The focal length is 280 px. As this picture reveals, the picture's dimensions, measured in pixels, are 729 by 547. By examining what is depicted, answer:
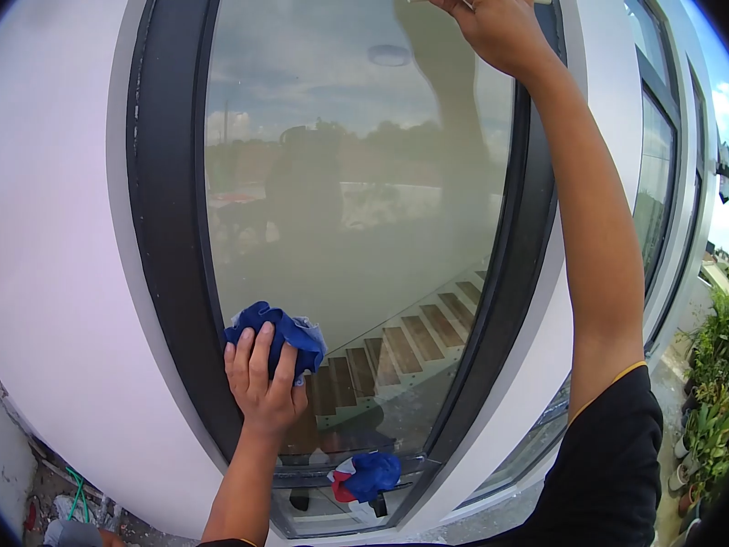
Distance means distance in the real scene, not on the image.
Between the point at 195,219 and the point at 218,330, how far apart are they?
0.425ft

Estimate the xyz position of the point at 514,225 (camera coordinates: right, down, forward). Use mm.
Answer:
(181, -57, 302)

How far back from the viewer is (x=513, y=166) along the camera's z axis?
27.8 centimetres

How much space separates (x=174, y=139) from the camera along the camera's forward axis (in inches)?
7.26

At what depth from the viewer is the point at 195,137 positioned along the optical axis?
0.195 metres

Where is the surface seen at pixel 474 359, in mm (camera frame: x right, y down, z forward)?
(165, 129, 383)

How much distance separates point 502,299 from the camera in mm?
339

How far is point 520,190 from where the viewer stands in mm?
281

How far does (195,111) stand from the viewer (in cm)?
18.2

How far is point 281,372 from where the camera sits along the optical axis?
0.904 ft

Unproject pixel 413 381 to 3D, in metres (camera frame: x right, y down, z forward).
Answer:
(0.561, 1.215, 2.981)

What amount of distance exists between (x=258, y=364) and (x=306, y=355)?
56mm

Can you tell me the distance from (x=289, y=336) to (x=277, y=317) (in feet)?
0.077

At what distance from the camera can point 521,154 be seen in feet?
0.874

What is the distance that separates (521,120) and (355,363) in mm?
3514

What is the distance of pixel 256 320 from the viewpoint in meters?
0.289
